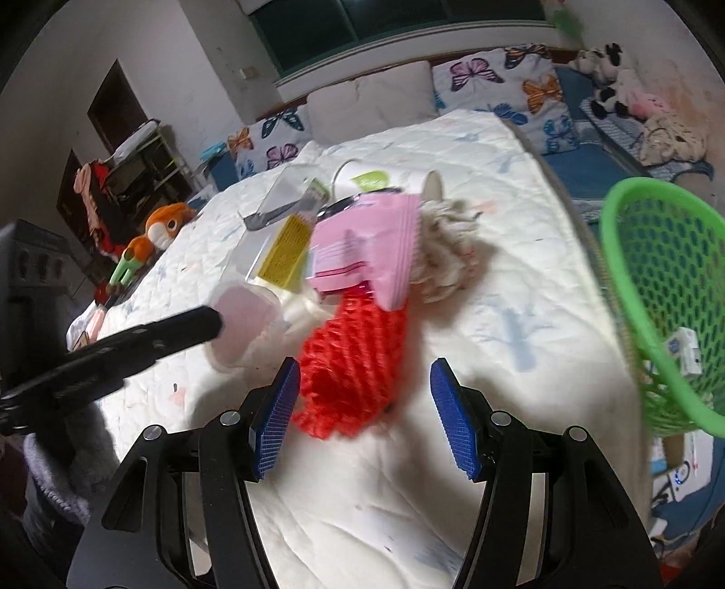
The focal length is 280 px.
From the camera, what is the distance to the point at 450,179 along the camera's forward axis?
29.9cm

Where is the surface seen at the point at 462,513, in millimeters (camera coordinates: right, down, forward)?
(48, 107, 98)

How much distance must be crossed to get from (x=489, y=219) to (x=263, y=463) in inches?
9.55

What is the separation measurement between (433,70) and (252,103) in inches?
48.63

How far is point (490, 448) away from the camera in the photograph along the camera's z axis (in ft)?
0.21

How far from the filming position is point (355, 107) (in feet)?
3.28

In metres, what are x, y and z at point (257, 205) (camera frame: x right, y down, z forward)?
(-0.201, -0.163, 0.480)

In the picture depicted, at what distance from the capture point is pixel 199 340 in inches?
5.25

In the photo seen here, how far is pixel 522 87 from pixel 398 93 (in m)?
0.51

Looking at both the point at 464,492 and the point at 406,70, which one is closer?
the point at 464,492

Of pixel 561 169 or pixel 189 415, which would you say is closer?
pixel 189 415

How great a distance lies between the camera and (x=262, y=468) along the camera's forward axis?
0.218 feet

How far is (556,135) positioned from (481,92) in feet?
1.15

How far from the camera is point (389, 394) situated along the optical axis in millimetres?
132

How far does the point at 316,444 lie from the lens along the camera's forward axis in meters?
0.15

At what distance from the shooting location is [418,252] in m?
0.17
